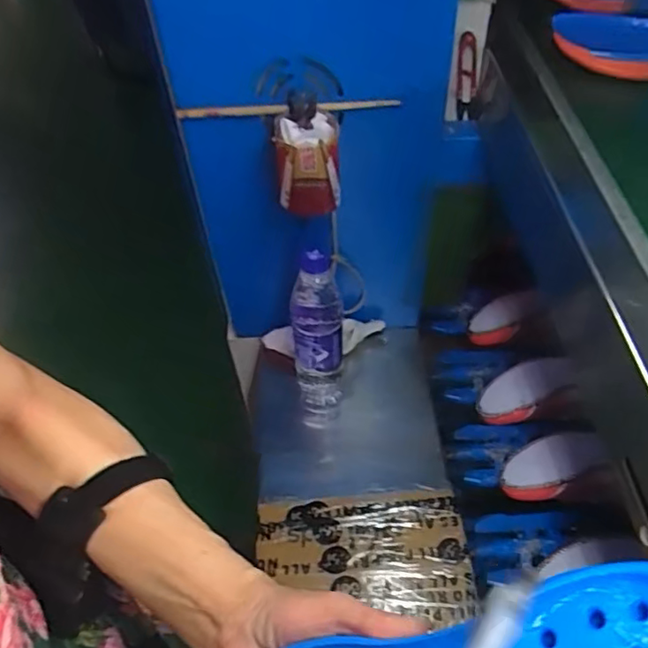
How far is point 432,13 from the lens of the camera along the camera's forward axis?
0.663 meters

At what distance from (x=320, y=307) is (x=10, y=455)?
1.292 ft

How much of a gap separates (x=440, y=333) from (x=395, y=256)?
18.0 cm

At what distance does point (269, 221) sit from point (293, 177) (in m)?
0.152

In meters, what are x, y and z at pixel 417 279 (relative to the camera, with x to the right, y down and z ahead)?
(0.176, -0.074, 1.044)

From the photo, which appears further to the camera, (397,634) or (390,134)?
(390,134)

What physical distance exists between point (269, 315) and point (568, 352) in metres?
0.426

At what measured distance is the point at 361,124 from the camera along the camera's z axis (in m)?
0.860

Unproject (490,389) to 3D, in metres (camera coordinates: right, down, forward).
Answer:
(0.241, 0.097, 0.788)

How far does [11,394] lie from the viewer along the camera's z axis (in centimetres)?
37.0

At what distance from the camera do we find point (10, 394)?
36.8 centimetres

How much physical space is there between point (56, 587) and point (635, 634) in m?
0.326

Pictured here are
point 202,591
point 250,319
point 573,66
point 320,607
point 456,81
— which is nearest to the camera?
point 320,607

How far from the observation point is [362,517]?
0.658m

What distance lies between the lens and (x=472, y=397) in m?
0.814

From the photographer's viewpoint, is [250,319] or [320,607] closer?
[320,607]

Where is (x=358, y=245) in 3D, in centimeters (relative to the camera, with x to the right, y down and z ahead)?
(7.2, -13.2, 106.3)

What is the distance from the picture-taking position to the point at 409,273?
3.412ft

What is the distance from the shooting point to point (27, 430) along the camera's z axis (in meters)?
0.369

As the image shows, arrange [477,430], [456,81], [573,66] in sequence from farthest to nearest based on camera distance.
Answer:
[477,430]
[456,81]
[573,66]

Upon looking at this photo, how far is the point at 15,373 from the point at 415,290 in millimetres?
782

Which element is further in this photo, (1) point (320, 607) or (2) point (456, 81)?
(2) point (456, 81)

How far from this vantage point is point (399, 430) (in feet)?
2.815
